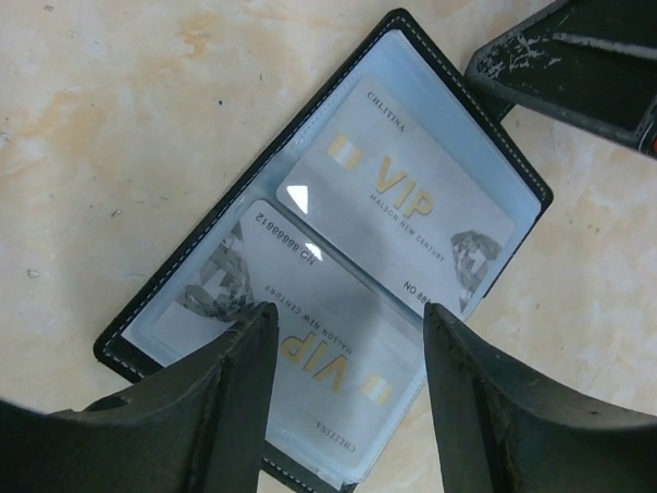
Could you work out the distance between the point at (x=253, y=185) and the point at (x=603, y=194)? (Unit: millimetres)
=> 172
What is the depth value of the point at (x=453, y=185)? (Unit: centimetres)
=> 17.6
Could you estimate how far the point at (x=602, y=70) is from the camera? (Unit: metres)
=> 0.141
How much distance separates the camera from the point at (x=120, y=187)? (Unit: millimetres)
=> 147
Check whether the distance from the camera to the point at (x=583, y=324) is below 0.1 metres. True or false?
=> false
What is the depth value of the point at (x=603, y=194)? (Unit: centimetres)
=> 22.1
